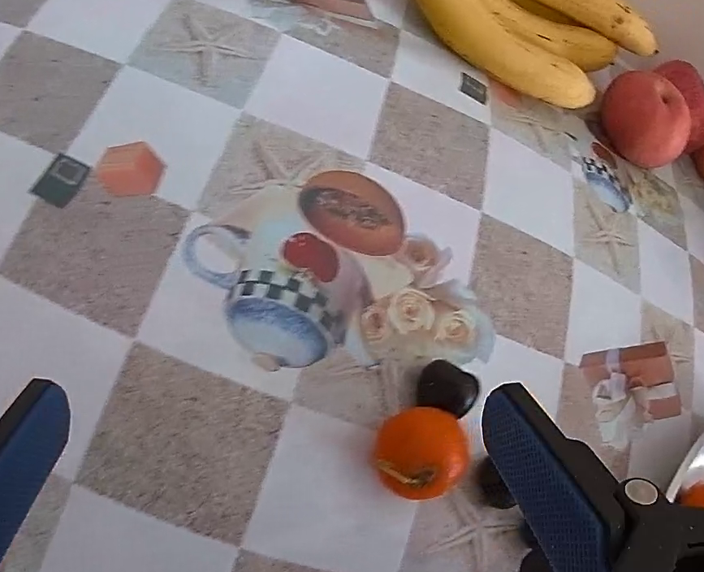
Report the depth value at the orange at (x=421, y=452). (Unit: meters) 0.173 m
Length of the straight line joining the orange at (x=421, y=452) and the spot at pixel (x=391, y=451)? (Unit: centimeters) 1.1 cm
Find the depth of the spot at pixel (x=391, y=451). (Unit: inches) 6.9 in
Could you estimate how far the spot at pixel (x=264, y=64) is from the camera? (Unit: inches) 9.6 in
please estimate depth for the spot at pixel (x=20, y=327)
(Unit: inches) 6.4 in
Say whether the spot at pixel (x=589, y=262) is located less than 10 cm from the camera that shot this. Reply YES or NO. NO
